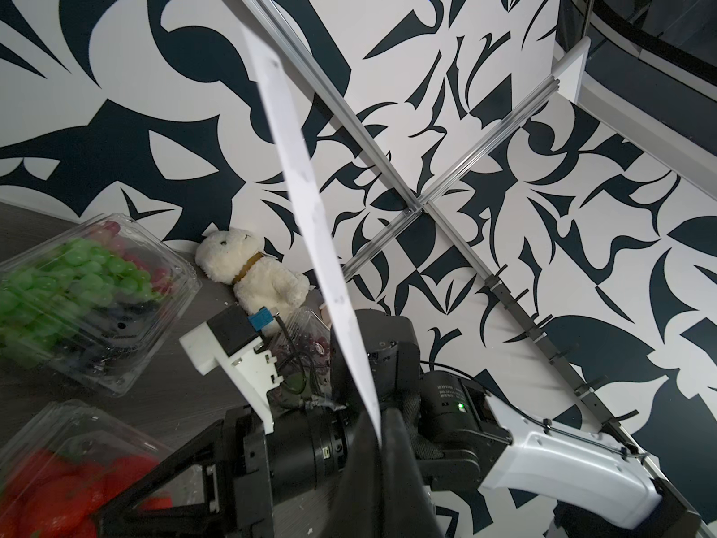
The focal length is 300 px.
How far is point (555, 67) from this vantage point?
90.4 centimetres

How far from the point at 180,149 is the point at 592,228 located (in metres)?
0.93

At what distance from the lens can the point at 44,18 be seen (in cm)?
34.0

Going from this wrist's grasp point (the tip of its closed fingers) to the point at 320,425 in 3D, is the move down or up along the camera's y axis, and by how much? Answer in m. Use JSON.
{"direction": "down", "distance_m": 0.065}

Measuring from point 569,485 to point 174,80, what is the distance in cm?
66.0

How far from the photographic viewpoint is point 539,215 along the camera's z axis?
0.80 metres

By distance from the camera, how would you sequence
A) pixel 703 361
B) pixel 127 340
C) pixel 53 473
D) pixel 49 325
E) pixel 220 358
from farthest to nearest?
pixel 703 361 → pixel 127 340 → pixel 49 325 → pixel 53 473 → pixel 220 358

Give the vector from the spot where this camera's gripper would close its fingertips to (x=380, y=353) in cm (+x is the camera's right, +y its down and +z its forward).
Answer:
(1.1, 0.8, 11.6)

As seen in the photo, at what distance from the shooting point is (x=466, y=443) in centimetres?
24.3

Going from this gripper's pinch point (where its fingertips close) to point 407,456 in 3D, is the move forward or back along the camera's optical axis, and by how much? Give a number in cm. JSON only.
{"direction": "back", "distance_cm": 2.3}

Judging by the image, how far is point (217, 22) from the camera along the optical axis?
0.41 meters

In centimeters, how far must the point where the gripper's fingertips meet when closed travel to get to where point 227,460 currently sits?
16.1

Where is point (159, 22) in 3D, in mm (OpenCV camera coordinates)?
(-251, -293, 385)

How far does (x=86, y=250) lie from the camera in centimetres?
36.2

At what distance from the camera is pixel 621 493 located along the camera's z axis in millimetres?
278

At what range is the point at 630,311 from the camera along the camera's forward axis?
66.6 cm

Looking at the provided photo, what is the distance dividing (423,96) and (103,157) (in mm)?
608

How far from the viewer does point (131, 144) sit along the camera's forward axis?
18.52 inches

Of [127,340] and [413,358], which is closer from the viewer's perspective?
[413,358]

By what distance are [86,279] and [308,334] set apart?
0.36 meters

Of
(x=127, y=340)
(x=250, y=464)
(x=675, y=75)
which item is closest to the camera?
(x=250, y=464)

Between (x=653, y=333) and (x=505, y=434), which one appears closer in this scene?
(x=505, y=434)

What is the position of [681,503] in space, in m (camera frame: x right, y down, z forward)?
(0.295, 0.200, 0.263)

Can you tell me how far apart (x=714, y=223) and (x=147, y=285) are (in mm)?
1098

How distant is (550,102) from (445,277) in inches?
22.75

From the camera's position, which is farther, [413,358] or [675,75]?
[675,75]

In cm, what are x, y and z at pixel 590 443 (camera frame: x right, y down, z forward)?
(24.1, 17.0, 30.4)
